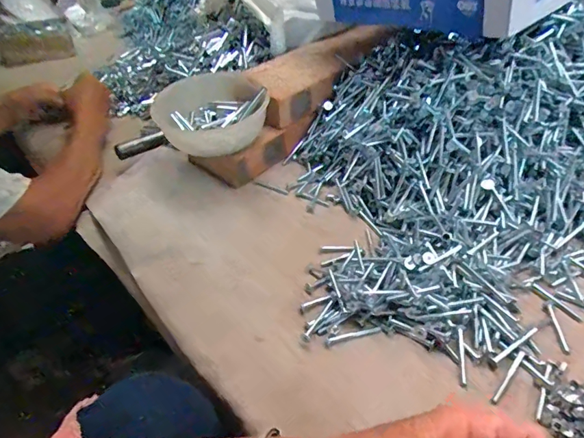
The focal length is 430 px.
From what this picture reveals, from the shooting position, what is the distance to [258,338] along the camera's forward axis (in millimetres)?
462

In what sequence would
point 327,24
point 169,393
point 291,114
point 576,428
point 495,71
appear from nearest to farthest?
point 576,428, point 169,393, point 495,71, point 291,114, point 327,24

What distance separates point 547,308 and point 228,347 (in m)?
0.323

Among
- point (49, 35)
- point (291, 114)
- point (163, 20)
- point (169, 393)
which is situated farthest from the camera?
point (163, 20)

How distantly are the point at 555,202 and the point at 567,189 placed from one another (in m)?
0.025

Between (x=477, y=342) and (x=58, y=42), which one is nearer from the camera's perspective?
(x=477, y=342)

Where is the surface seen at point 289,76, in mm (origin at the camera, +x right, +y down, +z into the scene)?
(-3, -198, 598)

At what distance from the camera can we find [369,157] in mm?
560

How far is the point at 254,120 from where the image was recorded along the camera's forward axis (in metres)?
0.582

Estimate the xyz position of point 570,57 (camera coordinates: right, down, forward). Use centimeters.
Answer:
(34.7, -20.1, 53.3)

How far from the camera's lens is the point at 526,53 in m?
0.526

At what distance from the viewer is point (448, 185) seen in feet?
1.685

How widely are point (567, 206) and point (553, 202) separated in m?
0.018

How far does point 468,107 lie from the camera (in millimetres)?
517

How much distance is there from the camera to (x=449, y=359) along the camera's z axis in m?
0.392

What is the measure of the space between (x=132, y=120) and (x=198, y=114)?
0.271 meters

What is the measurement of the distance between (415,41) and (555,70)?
0.180 meters

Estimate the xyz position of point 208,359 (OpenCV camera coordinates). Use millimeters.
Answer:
(-83, 139, 425)

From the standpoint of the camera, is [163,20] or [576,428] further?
[163,20]

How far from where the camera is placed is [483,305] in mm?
411

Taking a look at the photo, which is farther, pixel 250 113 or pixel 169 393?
pixel 250 113

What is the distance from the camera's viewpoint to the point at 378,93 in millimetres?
583

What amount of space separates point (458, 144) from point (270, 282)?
0.283 meters
